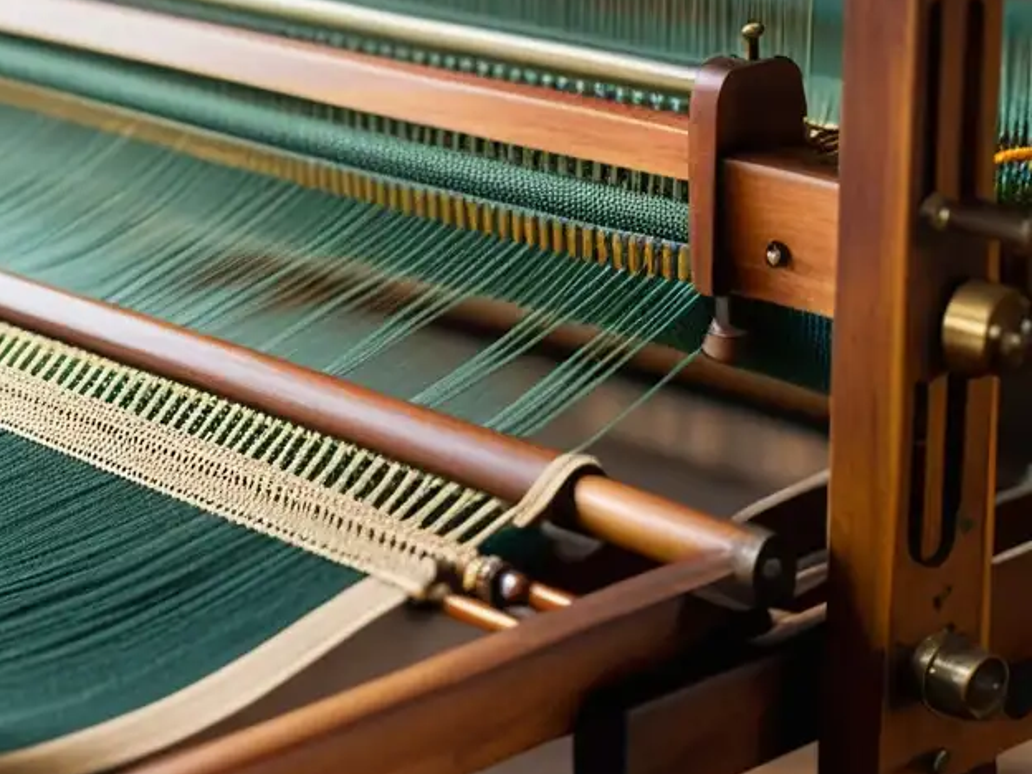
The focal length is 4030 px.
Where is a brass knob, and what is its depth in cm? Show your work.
Pixel: (960, 677)
Opposite edges: (913, 652), (1006, 703)
Apparent size = √((1006 − 913)² + (703 − 652)²) = 106 px
Actual size ≈ 5.0 cm
Depth = focal length × actual size / apparent size = 4030 × 5.0 / 106 = 190.1 cm
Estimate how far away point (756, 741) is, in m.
1.933
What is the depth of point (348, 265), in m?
2.243
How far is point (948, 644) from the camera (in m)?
1.933
